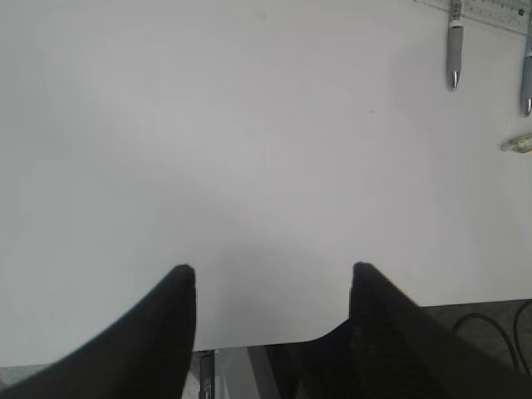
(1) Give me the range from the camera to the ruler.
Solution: Roughly 378 mm from the viewpoint.
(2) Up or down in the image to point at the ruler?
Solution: Up, in the camera frame.
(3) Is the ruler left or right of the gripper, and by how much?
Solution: From here, 217 mm right.
